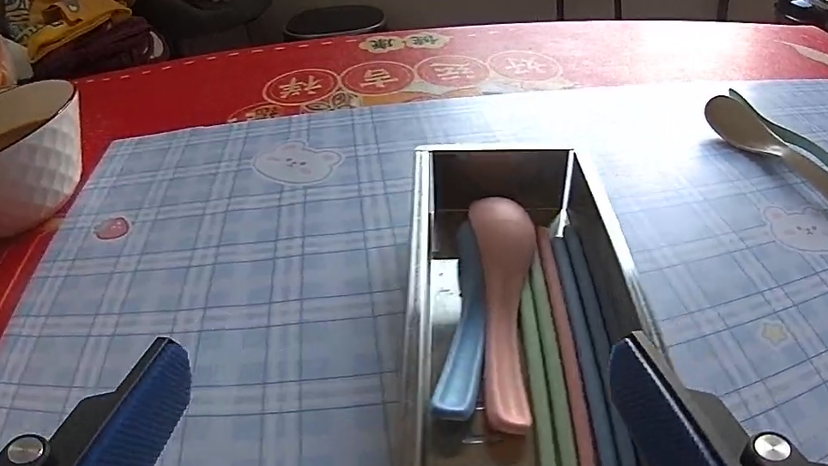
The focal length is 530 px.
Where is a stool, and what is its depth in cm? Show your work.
Position in the image: (340, 18)
Edges: (285, 26), (384, 16)
Apparent size = √((384 − 285)² + (26 − 16)²) = 100 px
True size ≈ 22.6 cm
Distance = focal length × true size / apparent size = 530 × 22.6 / 100 = 119.8 cm
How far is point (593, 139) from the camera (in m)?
0.38
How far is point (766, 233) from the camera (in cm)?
27.0
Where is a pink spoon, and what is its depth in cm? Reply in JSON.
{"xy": [502, 226], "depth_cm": 25.8}
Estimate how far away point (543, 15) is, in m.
1.33
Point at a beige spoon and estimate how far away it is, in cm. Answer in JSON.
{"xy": [731, 118], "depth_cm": 36.0}
